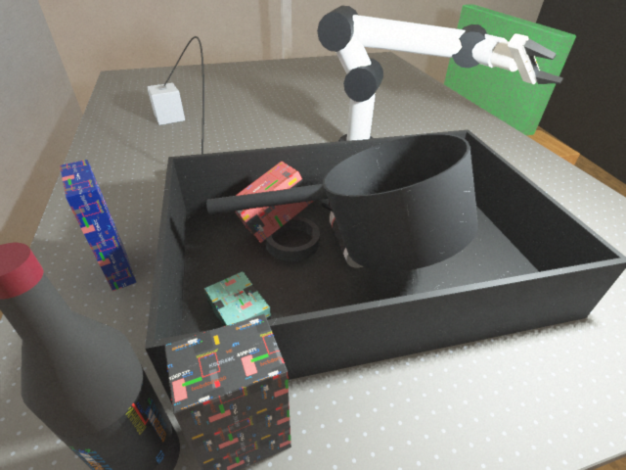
Operator: Distance between the box near [97, 223] and the bottle near [82, 375] please
Options: 19 cm | 80 cm | 31 cm | 50 cm
Robot: 31 cm
Operator: Are the camera and the bottle near [82, 375] separated by more than 20 cm?
Options: No | Yes
Robot: Yes
Operator: Can you tell how far pixel [371, 283] is from the camera?
Options: 61 cm | 90 cm | 41 cm | 28 cm
Robot: 61 cm
Operator: What depth does the camera see pixel [140, 84] at?
Options: 360 cm | 215 cm | 129 cm
Robot: 129 cm
Operator: Give the range difference of pixel [275, 172] relative to the box near [97, 223].
Options: 13 cm | 8 cm
Robot: 13 cm
